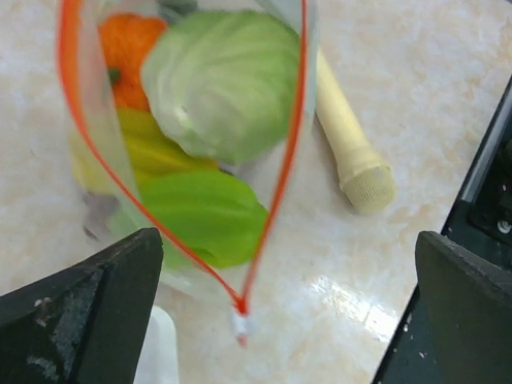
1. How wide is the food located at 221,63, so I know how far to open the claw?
8.8 centimeters.
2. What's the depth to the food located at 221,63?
22.8 centimeters.
